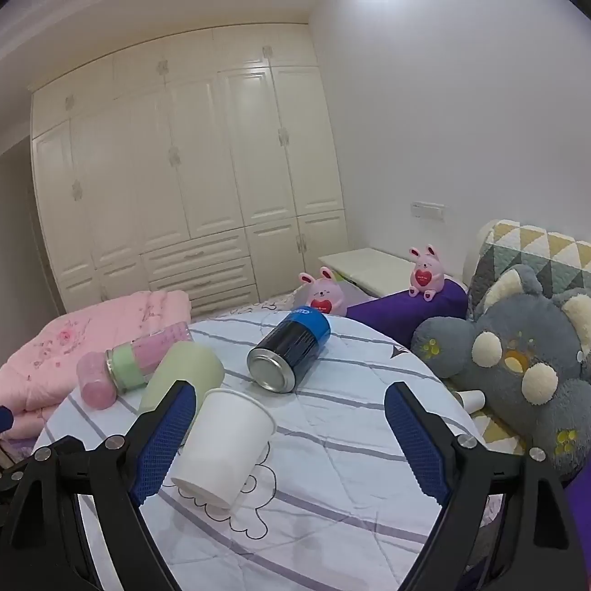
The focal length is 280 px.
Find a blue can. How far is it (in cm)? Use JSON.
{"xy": [287, 352], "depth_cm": 30.3}
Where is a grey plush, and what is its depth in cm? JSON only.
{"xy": [529, 325], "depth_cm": 47.0}
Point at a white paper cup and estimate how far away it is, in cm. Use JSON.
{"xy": [231, 429], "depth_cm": 20.4}
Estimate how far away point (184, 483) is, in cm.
16.8
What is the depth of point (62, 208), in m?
1.44
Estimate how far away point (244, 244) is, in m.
1.95
